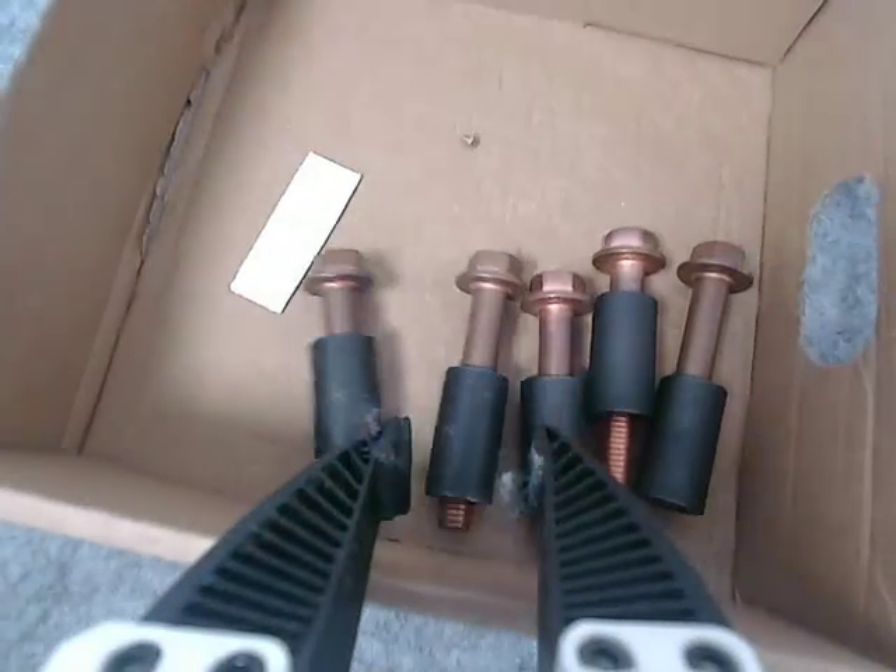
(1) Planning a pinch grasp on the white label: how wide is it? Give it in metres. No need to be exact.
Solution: 0.02 m
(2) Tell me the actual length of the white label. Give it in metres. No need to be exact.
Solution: 0.05 m
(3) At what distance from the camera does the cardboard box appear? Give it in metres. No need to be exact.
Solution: 0.21 m
